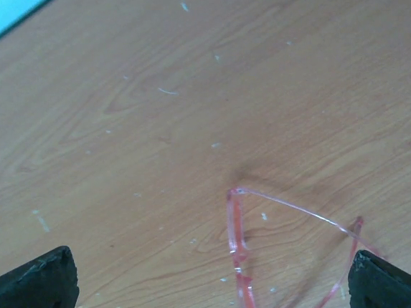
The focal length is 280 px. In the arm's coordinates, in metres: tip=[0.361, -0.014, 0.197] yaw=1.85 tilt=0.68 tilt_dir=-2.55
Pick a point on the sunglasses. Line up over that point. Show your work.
Sunglasses: at (235, 236)
Going straight down, the gripper lands at: (260, 225)
Error right in the image ≈ -0.026 m
Error up in the image ≈ -0.010 m
Image right, in the arm's axes = (cos(yaw), sin(yaw)) = (cos(1.85), sin(1.85)) = (-0.276, 0.961)
Image up, in the arm's axes = (-sin(yaw), cos(yaw)) = (-0.961, -0.276)
Move = error right × image right + error up × image up = -0.026 × (-0.276, 0.961) + (-0.010) × (-0.961, -0.276) = (0.017, -0.022) m
New position = tip + move = (0.361, -0.014) + (0.017, -0.022) = (0.378, -0.036) m
Distance to move = √(0.017² + (-0.022)²) = 0.028 m
Lined up before the move (within 0.02 m)? 0.028 ≥ 0.02, so no
